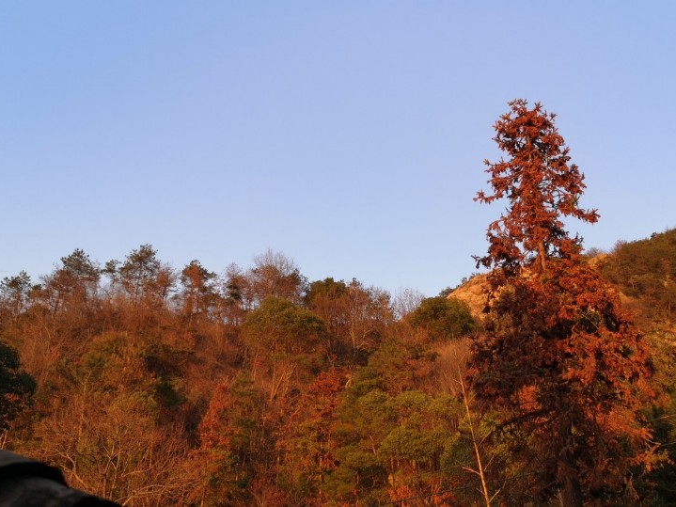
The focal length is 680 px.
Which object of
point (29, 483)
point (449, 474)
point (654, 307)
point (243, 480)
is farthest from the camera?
point (654, 307)

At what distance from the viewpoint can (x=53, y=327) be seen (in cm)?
5198

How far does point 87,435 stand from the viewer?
2524 cm

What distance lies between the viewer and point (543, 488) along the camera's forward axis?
15.1m

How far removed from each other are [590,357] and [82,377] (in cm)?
3040

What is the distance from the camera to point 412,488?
30069 mm

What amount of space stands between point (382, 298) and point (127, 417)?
33.1 m

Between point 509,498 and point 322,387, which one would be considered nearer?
point 509,498

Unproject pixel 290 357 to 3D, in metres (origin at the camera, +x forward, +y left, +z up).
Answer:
(46.71, 3.22, -7.08)

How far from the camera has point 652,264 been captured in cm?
6777

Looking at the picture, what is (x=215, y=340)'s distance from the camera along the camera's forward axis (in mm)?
57357

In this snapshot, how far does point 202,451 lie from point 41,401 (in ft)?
30.4

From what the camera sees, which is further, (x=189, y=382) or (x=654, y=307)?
(x=654, y=307)

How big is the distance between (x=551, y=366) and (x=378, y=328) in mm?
41650

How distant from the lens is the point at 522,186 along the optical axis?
17.4 meters

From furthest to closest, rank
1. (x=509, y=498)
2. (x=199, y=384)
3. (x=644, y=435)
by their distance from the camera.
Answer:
1. (x=199, y=384)
2. (x=509, y=498)
3. (x=644, y=435)

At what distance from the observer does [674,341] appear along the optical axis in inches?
1315

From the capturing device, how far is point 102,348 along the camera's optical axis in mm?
41190

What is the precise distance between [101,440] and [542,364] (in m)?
15.5

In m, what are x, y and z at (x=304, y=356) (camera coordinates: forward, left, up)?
(46.46, 2.26, -6.92)

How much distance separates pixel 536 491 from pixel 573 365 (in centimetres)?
299

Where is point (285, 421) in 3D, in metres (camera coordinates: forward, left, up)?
(40.50, 3.07, -9.89)

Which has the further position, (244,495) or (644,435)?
(244,495)
